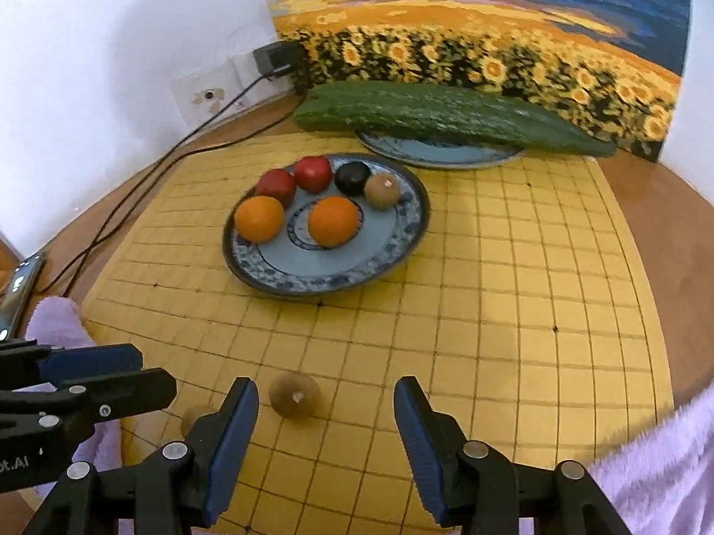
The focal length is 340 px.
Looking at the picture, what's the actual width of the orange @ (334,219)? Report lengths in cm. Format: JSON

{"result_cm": 3.4}

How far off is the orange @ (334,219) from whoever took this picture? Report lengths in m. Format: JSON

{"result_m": 0.207}

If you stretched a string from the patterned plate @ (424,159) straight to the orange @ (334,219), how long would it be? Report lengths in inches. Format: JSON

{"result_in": 4.4}

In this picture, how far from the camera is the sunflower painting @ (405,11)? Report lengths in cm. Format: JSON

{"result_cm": 26.3}

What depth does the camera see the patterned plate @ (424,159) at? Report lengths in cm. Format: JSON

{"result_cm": 25.7}

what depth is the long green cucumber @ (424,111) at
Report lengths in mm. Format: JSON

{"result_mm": 232}

